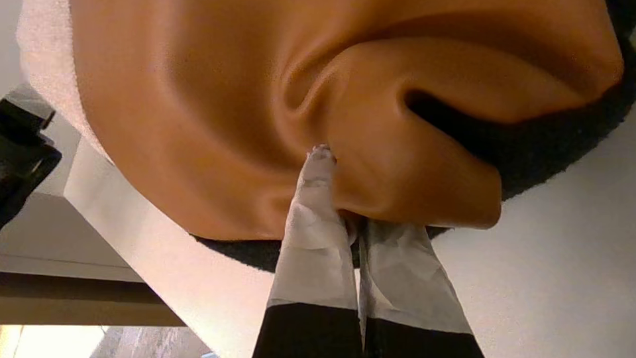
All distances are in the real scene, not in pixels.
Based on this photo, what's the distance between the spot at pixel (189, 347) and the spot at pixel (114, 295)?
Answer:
49.9cm
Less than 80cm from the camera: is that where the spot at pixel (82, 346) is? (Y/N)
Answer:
N
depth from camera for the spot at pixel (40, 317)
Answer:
66.0cm
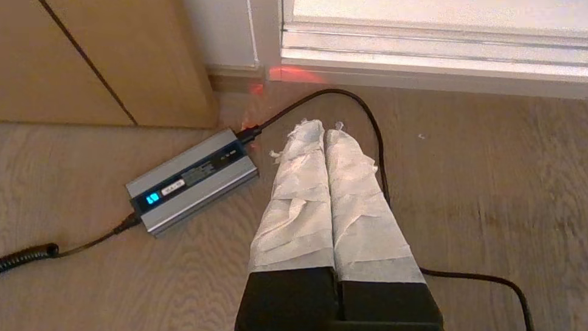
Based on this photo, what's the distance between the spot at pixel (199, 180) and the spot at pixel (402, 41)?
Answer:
48.3cm
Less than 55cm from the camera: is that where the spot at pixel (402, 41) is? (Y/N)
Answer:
N
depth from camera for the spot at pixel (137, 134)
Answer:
79.0cm
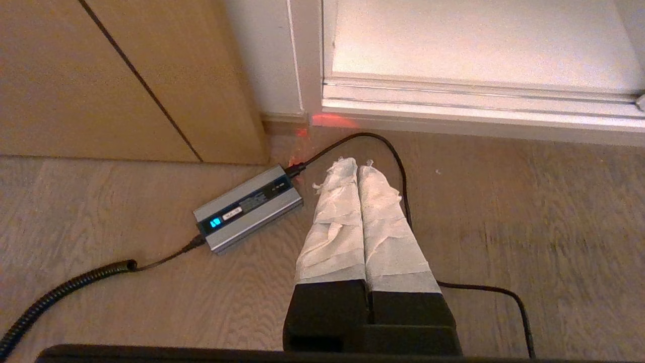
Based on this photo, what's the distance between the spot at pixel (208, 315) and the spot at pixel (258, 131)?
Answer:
38.8cm
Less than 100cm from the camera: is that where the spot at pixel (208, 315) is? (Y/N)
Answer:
Y
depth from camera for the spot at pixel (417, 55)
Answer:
83.8cm
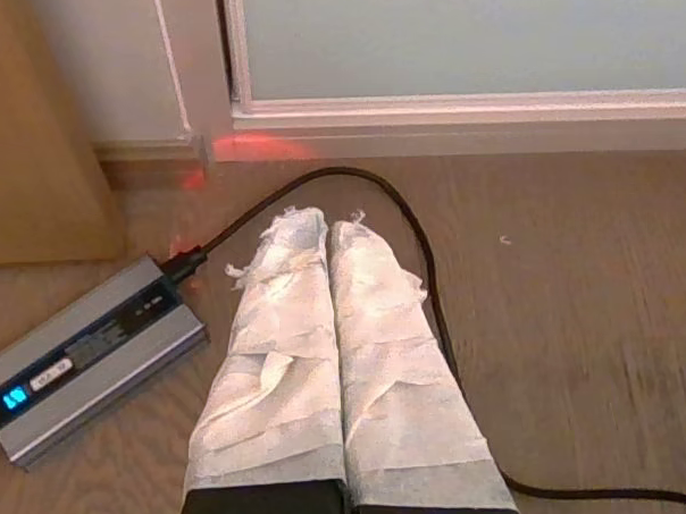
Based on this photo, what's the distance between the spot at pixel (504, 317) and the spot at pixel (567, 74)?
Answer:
25.7cm
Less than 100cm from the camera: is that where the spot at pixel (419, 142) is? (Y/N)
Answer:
Y
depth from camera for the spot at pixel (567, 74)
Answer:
79.7cm
